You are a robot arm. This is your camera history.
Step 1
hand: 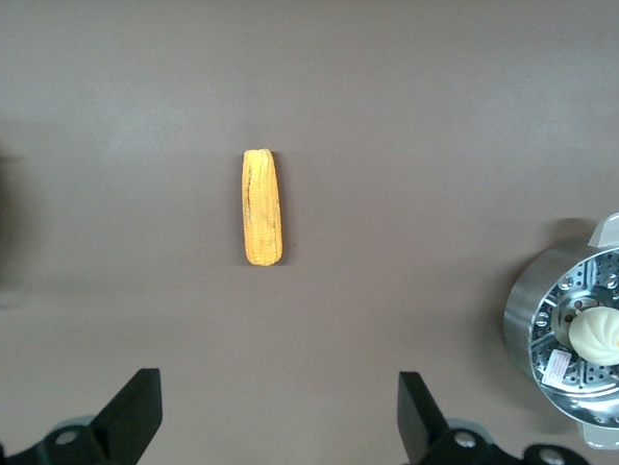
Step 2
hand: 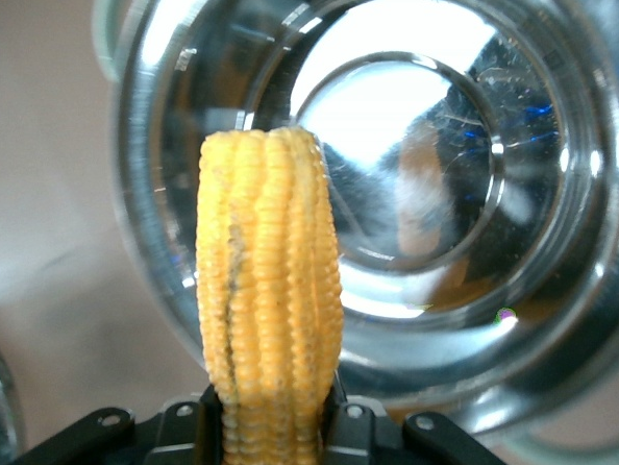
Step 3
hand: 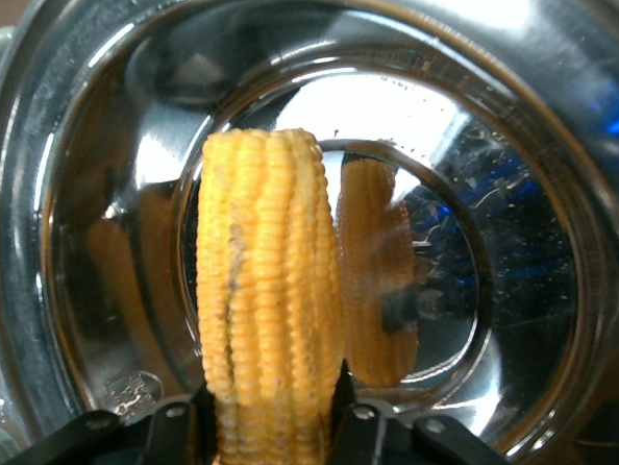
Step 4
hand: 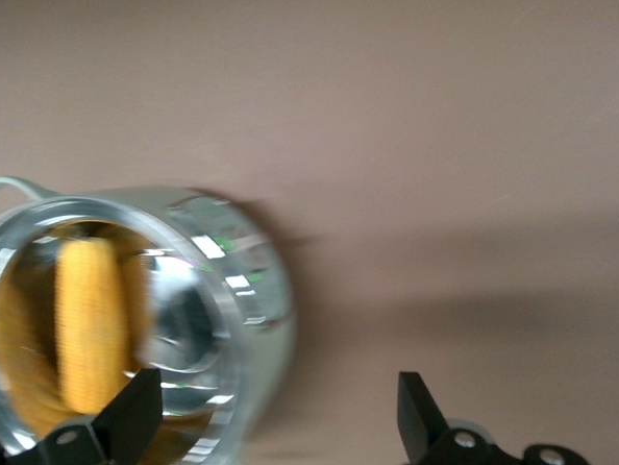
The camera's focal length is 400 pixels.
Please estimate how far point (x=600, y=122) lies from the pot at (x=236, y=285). 320mm
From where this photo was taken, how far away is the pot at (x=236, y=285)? 293mm
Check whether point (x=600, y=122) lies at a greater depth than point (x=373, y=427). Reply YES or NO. NO
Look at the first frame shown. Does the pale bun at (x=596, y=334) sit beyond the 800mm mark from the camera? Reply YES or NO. NO
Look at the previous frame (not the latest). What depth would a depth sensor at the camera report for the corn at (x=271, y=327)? 117mm
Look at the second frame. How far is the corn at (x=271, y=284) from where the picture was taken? 113mm
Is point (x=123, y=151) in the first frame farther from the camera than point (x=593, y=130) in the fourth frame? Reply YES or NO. YES
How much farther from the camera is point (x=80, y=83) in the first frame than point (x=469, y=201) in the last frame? 202mm
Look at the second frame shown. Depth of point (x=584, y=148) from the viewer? 184mm
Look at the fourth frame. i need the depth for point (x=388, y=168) 361mm
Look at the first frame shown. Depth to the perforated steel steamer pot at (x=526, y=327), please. 500mm
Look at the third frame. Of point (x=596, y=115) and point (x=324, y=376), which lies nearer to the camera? point (x=596, y=115)
